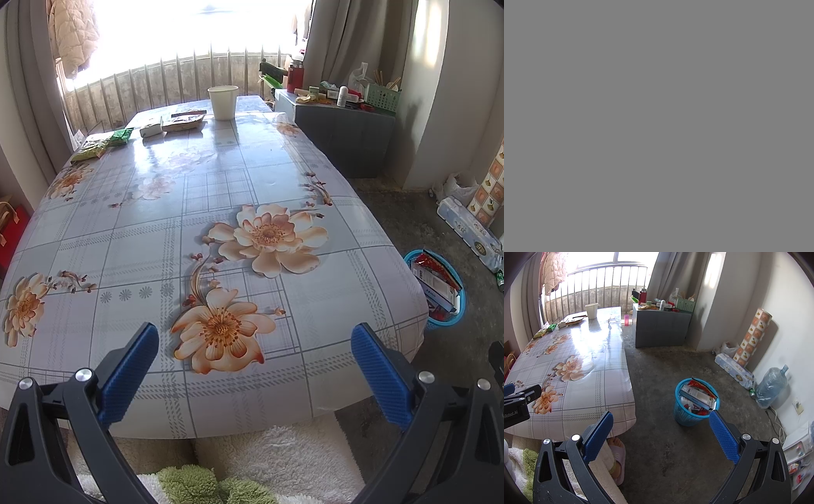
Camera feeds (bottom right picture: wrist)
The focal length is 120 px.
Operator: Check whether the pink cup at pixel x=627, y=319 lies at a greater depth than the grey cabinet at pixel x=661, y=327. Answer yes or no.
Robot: Yes
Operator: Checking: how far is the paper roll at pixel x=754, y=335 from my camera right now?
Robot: Roughly 89.2 centimeters
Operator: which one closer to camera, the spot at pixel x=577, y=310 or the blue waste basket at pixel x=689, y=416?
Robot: The blue waste basket at pixel x=689, y=416
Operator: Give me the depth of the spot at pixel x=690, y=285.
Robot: Roughly 105.8 centimeters
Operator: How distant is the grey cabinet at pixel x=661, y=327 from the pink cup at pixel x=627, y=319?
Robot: Roughly 83.8 centimeters
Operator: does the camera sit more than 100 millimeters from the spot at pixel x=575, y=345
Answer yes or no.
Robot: Yes
